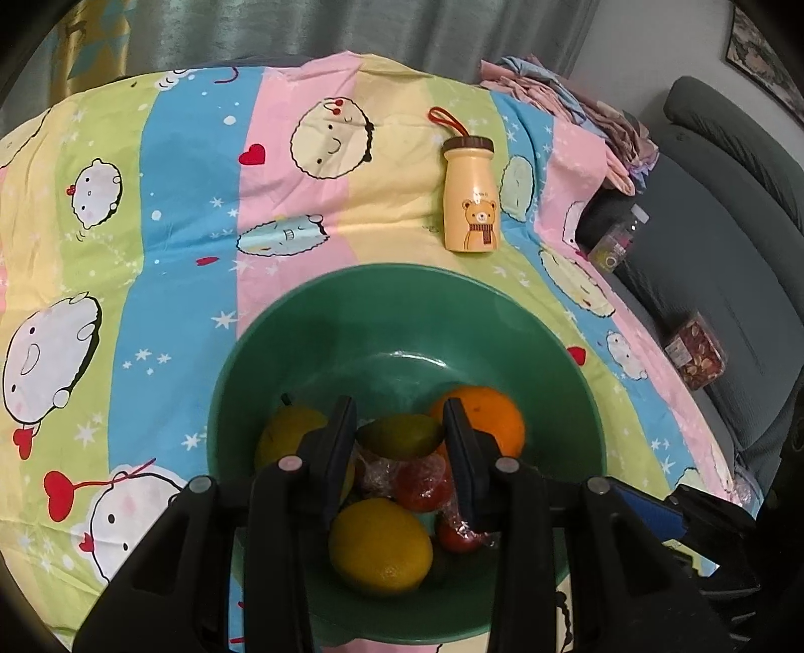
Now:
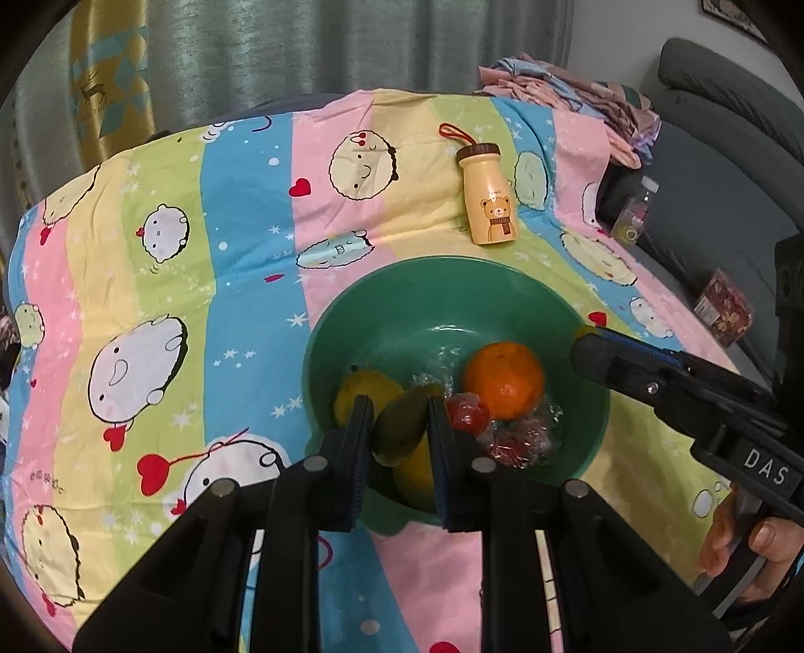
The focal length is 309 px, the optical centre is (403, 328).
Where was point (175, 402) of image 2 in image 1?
[79, 410]
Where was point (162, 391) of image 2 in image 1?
[68, 392]
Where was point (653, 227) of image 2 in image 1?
[634, 257]
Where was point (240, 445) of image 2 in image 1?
[146, 479]
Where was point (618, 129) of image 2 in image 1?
[618, 152]
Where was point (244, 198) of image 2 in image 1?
[187, 160]
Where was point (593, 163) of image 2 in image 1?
[586, 181]
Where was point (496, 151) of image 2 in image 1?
[490, 148]
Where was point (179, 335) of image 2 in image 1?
[92, 322]
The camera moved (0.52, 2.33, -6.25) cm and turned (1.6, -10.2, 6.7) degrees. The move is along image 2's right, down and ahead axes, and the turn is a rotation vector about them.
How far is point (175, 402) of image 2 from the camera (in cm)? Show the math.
Match in image 1: (79, 410)
Lens distortion: too large to triangulate
Depth by eye ≈ 23.2 cm
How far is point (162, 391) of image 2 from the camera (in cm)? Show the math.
Match in image 1: (68, 392)
Lens distortion: too large to triangulate
Depth by eye ≈ 23.8 cm
